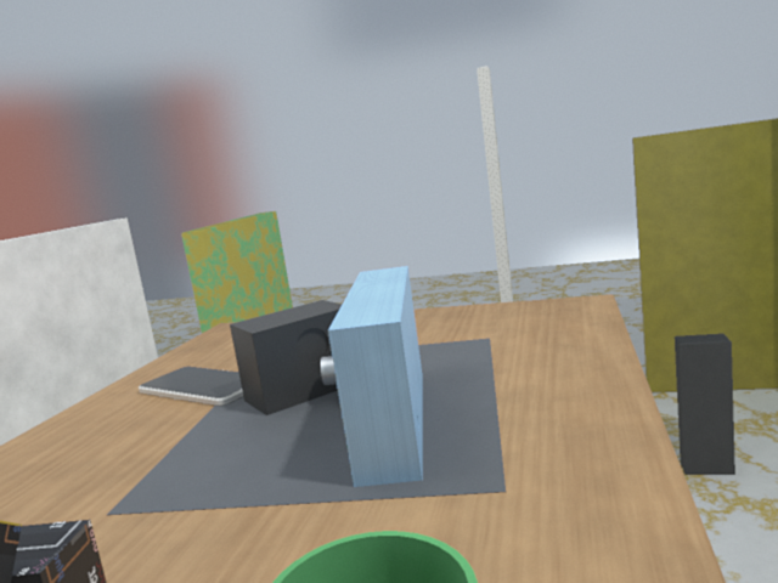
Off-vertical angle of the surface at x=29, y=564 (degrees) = 90
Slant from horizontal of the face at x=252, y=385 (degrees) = 90
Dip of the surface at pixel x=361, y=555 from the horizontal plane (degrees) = 90
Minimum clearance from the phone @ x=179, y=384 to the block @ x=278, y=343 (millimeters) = 10
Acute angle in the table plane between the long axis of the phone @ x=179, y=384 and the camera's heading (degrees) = 54
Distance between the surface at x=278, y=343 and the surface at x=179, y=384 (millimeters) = 177
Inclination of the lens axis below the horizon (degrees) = 12
